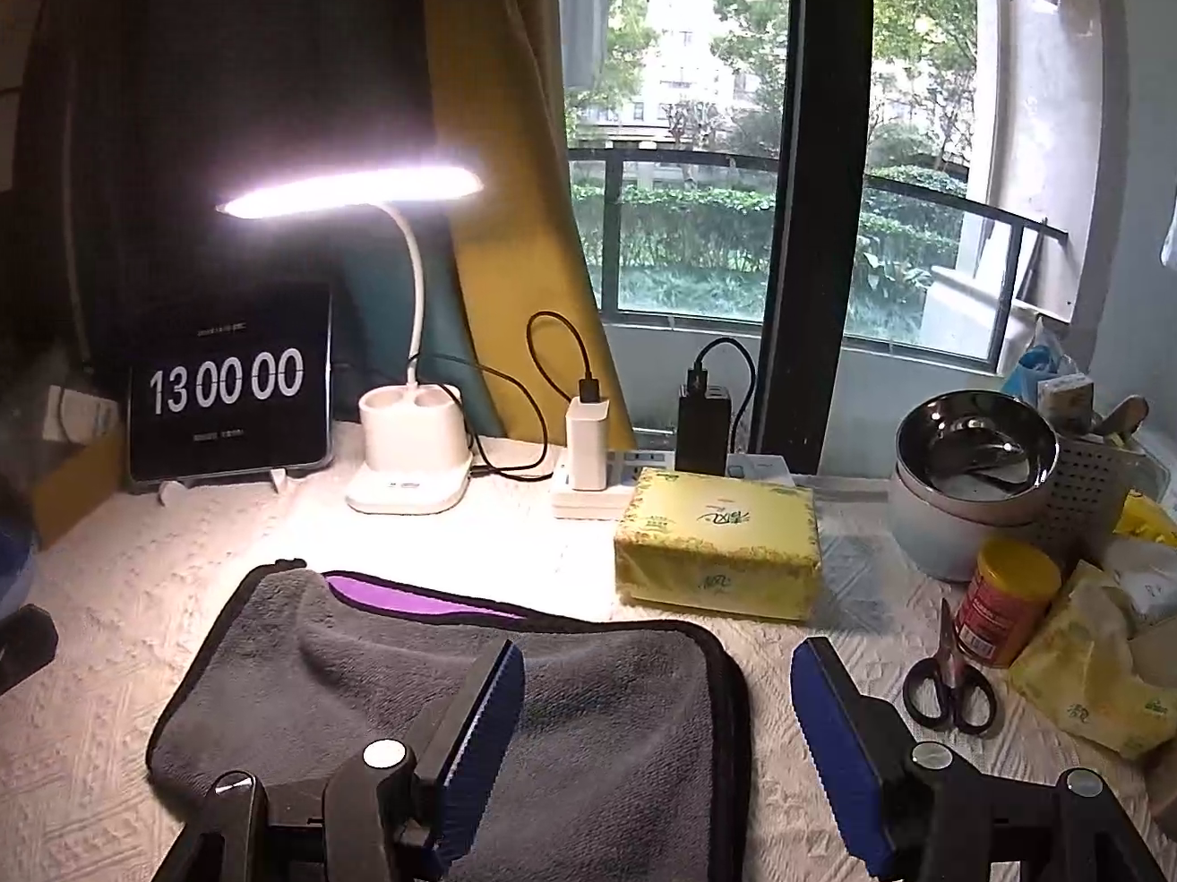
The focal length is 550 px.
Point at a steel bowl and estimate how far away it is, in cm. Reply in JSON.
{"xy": [975, 445], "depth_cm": 35.0}
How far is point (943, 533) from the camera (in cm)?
32.4
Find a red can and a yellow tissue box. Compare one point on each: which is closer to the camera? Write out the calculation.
Red can: at (1006, 602), depth ≈ 26.7 cm
Yellow tissue box: at (719, 543), depth ≈ 31.0 cm
Depths: 26.7 < 31.0
Closer: red can
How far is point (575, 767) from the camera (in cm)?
22.3
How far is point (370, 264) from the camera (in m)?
0.40
